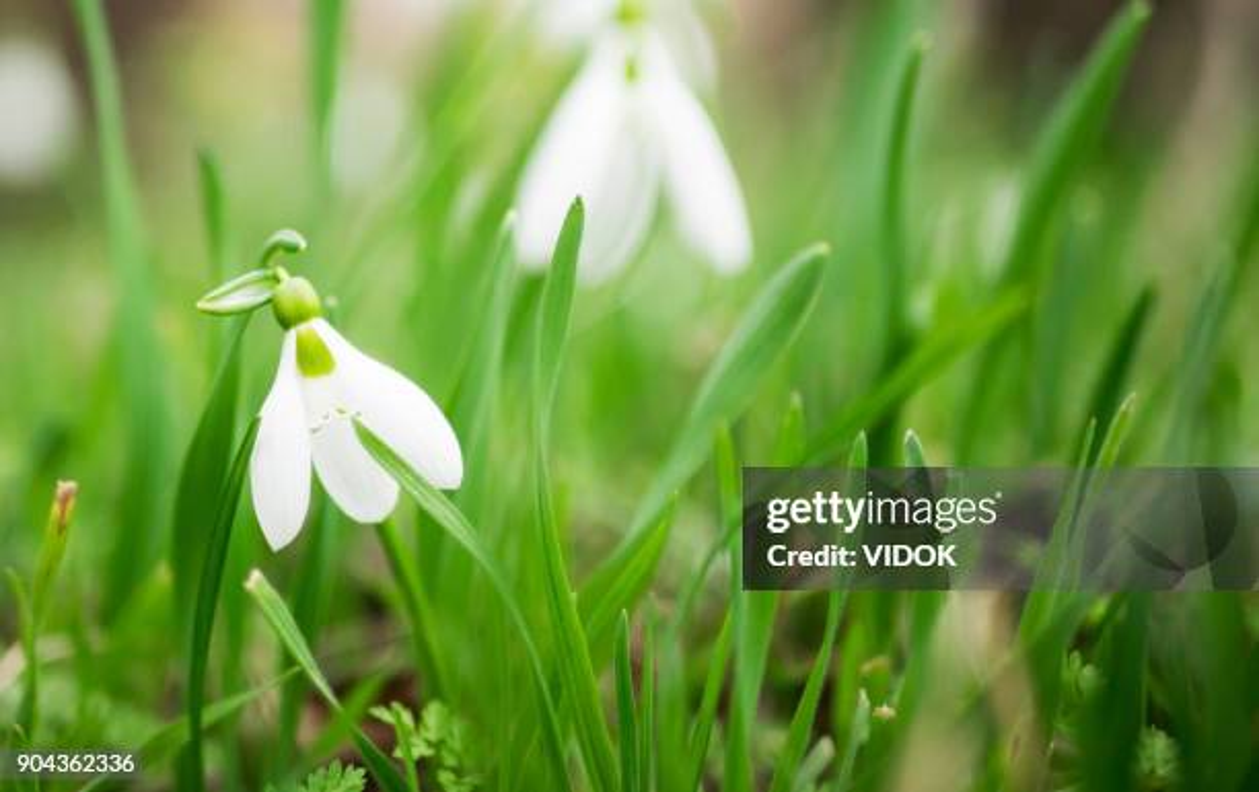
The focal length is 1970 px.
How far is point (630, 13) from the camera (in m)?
0.238
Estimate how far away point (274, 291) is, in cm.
19.2
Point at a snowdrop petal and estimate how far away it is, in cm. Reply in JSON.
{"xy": [591, 169], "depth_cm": 23.7}
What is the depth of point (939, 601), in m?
0.205
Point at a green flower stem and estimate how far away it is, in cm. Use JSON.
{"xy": [414, 603], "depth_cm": 20.7}
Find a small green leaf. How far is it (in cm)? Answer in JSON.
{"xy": [700, 426], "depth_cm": 21.9}
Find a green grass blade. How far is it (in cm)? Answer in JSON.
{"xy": [897, 227], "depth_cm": 24.7}
